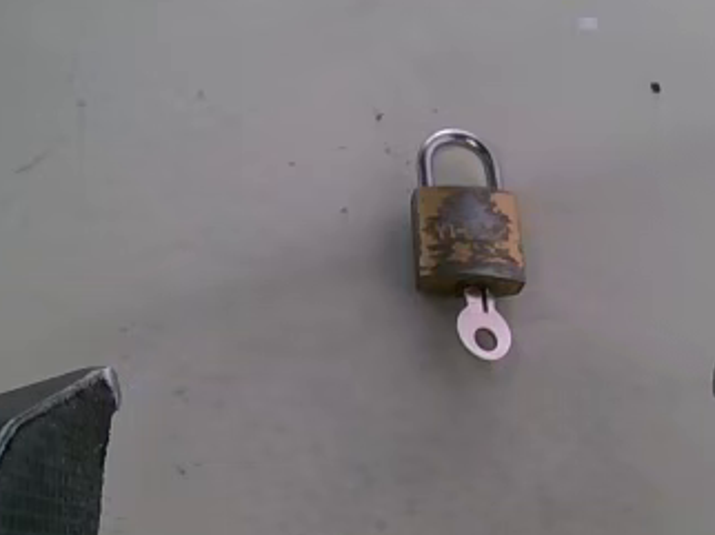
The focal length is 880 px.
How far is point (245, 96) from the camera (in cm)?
21.9
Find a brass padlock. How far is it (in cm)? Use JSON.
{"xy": [465, 223], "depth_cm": 19.7}
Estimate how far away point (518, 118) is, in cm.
22.3
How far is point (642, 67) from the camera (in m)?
0.23
